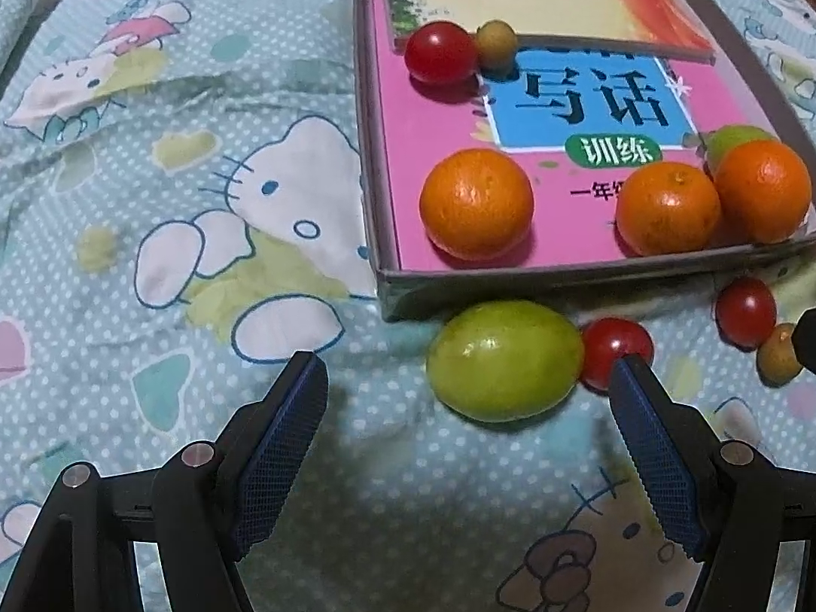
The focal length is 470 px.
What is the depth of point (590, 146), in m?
0.202
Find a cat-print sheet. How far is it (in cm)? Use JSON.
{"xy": [120, 159], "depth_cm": 15.7}
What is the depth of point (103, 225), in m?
0.140
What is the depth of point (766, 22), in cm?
32.4
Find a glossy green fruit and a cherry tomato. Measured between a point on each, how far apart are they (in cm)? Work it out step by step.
Glossy green fruit: at (504, 359), depth ~ 13.0 cm
Cherry tomato: at (747, 315), depth ~ 17.2 cm
Gap across the image ~ 10.8 cm
Depth gap = 17.2 - 13.0 = 4.2 cm
Straight-line distance = sqrt(gap across the image**2 + depth gap**2) = sqrt(10.8**2 + 4.2**2) = 11.6 cm
